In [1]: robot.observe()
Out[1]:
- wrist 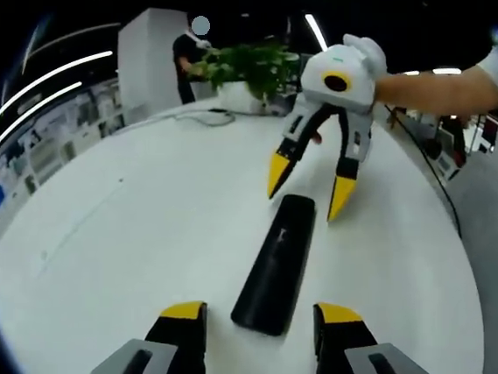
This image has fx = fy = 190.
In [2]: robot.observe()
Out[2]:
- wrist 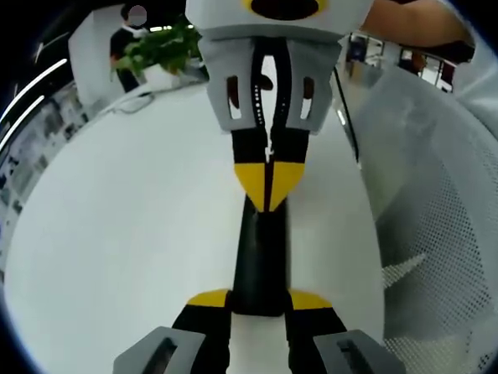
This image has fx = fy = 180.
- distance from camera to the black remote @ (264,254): 141 mm.
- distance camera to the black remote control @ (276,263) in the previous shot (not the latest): 140 mm.
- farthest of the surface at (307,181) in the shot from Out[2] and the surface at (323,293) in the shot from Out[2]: The surface at (307,181) in the shot from Out[2].
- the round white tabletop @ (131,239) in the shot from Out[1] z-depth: 179 mm.
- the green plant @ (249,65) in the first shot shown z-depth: 503 mm.
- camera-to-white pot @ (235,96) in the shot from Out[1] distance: 640 mm.
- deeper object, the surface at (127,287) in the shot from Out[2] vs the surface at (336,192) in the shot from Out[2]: The surface at (336,192) in the shot from Out[2].
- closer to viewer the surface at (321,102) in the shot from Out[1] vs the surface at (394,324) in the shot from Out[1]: The surface at (394,324) in the shot from Out[1].
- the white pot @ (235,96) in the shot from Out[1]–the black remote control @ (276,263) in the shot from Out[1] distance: 646 mm.
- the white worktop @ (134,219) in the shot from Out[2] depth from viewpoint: 178 mm.
